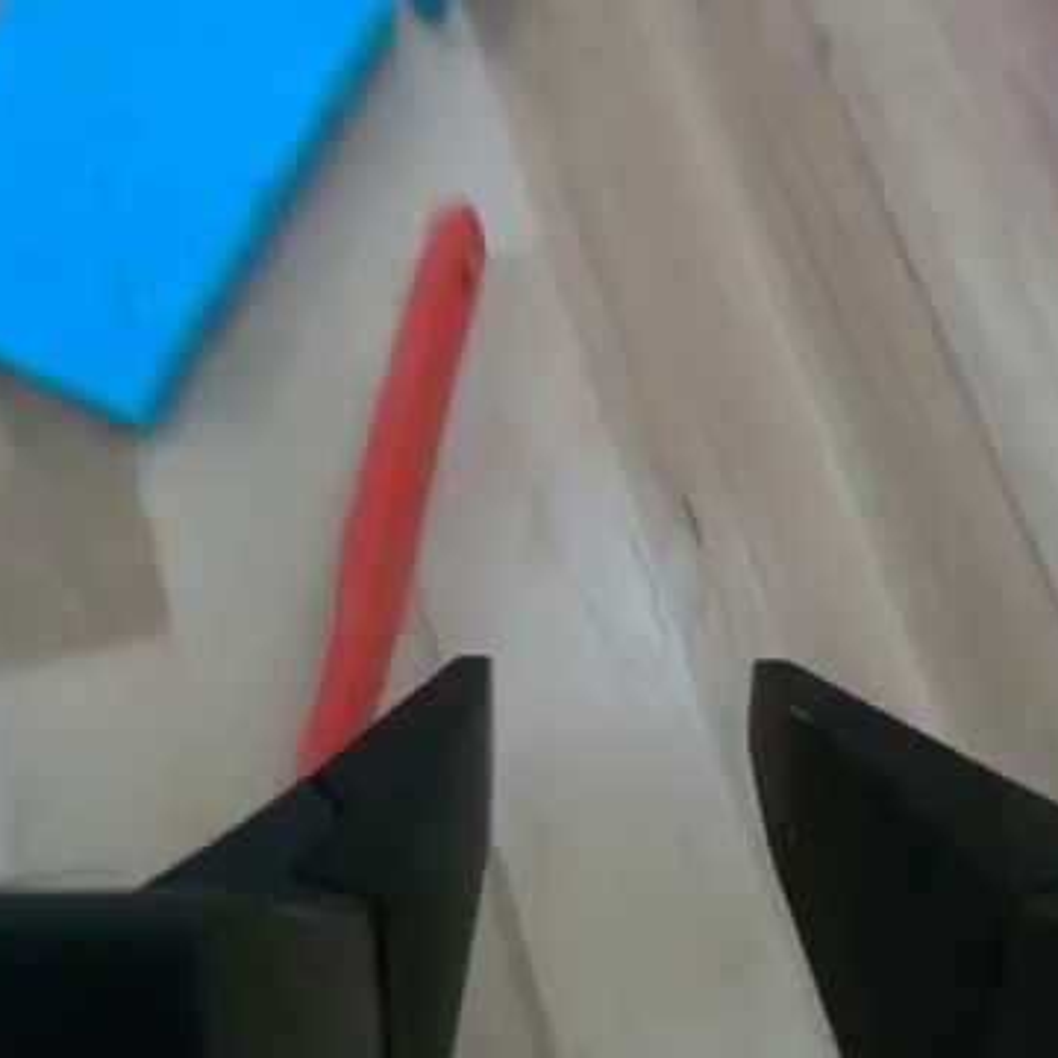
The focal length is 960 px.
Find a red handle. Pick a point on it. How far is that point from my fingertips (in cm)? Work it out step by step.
Where the fingertips would meet: at (629, 699), depth ~ 10.9 cm
Red handle: at (392, 501), depth ~ 18.0 cm
Ahead = object depth - fingertip depth = 18.0 - 10.9 = 7.1 cm
Right of the fingertips ~ -3.8 cm
Down from the fingertips ~ -2.5 cm
Distance = sqrt(ahead**2 + right**2 + down**2) = sqrt(7.1**2 + (-3.8)**2 + (-2.5)**2) = 8.4 cm
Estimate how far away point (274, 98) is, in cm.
18.3
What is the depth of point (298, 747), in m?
0.170
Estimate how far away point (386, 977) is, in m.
0.061
